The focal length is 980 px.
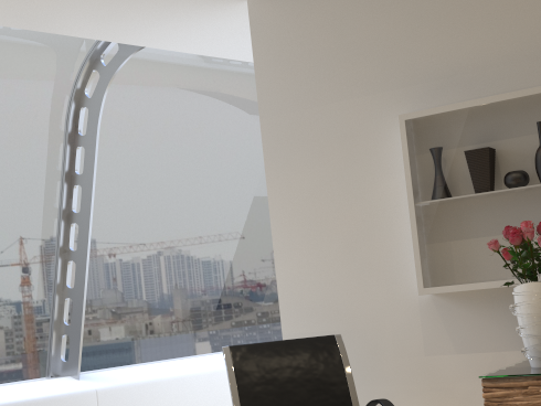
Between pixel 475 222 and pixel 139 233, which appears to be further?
pixel 139 233

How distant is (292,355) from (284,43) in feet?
5.89

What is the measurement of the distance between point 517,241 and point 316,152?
1475mm

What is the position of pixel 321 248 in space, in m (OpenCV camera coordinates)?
(0.28, 0.26, 5.45)

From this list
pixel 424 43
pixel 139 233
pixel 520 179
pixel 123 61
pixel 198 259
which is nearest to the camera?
pixel 520 179

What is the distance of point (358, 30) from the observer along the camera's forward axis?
212 inches

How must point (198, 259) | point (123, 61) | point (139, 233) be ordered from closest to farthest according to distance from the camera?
1. point (123, 61)
2. point (139, 233)
3. point (198, 259)

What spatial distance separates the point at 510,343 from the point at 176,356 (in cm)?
428

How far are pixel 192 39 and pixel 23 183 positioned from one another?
70.9 inches

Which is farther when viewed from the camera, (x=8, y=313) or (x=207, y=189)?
(x=207, y=189)

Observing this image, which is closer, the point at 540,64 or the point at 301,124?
the point at 540,64

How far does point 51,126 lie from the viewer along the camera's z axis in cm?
732

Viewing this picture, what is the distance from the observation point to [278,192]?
18.3ft

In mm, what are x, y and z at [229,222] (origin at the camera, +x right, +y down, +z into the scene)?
(-378, 177, 8896)

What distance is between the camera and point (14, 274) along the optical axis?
7.25 metres

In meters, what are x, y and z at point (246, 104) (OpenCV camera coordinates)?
(-0.22, -0.87, 8.77)

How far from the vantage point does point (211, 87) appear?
8.34 m

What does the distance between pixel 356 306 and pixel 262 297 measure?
4103 mm

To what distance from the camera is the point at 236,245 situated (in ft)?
29.6

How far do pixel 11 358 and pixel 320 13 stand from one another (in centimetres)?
365

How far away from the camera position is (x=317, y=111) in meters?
5.49

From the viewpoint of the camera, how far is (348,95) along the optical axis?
541 centimetres

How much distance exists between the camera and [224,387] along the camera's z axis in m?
8.31
